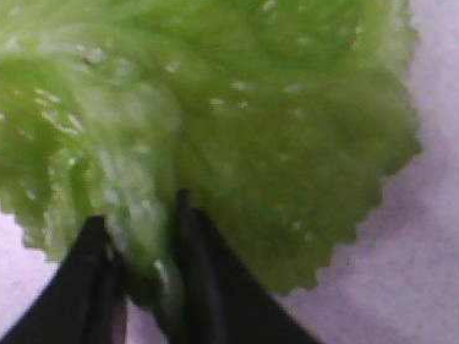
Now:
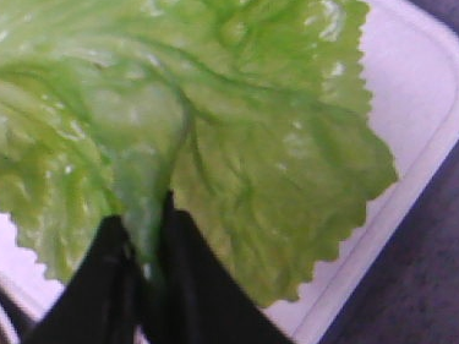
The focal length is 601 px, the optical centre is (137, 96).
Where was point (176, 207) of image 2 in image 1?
moved
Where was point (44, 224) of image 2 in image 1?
moved
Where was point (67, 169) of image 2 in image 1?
moved
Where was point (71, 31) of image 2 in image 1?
moved
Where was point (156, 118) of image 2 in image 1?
moved
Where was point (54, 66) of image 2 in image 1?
moved
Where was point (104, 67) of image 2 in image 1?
moved
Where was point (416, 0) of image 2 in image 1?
out of view
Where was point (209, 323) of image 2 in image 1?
on the gripper
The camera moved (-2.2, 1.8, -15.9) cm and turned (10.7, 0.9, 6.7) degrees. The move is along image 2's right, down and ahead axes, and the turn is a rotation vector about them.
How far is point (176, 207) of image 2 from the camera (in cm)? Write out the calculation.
Match in image 1: it moved, so can't triangulate
Estimated depth ≈ 11.6 cm
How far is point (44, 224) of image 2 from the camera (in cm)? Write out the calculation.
Match in image 1: it moved, so can't triangulate
Estimated depth ≈ 13.5 cm
